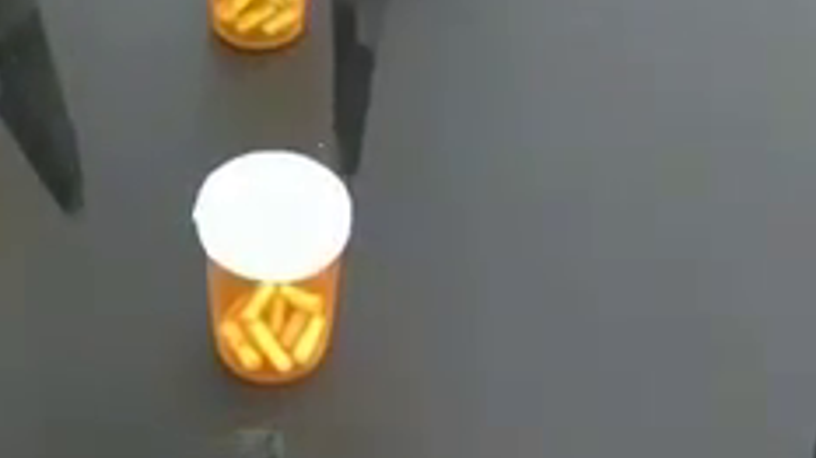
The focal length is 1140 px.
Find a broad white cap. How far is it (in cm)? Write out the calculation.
Location: (271, 215)
Edge pixels: (194, 216), (351, 216)
Span in pixels = 351 − 194 = 157 px
True span ≈ 4.5 cm
Depth = focal length × true span / span in pixels = 1140 × 4.5 / 157 = 32.7 cm
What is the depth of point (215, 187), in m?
0.33
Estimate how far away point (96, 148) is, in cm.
42.7
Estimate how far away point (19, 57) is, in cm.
27.8
